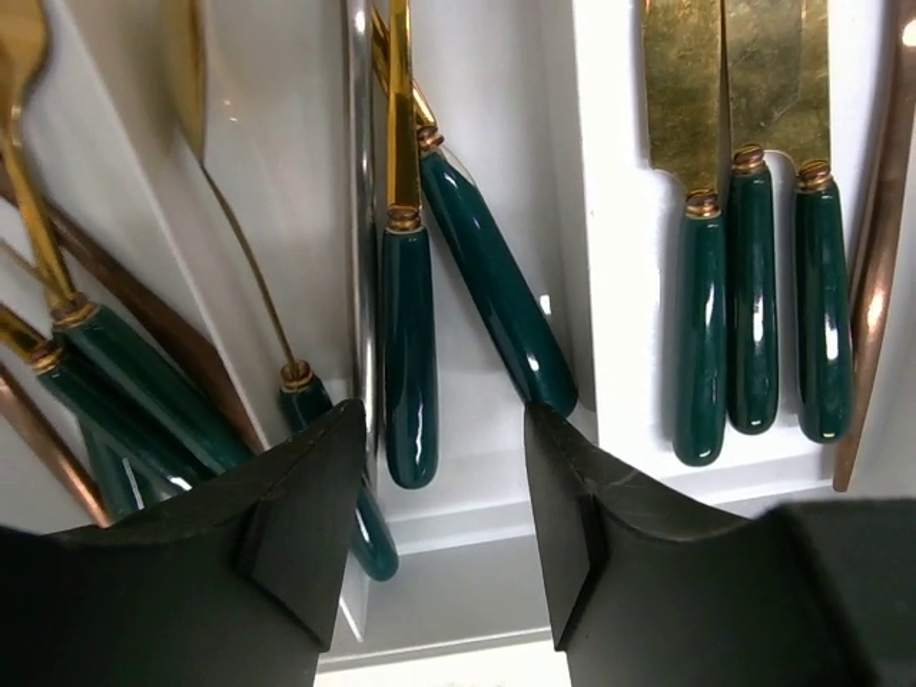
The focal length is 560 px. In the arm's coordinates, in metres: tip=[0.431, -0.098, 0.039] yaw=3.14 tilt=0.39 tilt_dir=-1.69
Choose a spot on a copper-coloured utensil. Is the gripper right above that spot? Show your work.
Copper-coloured utensil: at (876, 244)
Spot straight below the gripper: (439, 397)
Error right in the picture ~ 0.114 m
Error up in the picture ~ 0.041 m
Picture right, in the arm's axes = (cos(yaw), sin(yaw)) = (cos(3.14), sin(3.14)) = (-1.000, 0.002)
Picture up, in the arm's axes = (-sin(yaw), cos(yaw)) = (-0.002, -1.000)
Move = error right * picture right + error up * picture up = 0.114 * (-1.000, 0.002) + 0.041 * (-0.002, -1.000) = (-0.114, -0.041) m
Target = tip + move = (0.431, -0.098) + (-0.114, -0.041) = (0.317, -0.139) m
Distance to move = sqrt((-0.114)**2 + (-0.041)**2) = 0.121 m
Lined up (within 0.02 m)? 0.121 >= 0.02, so no
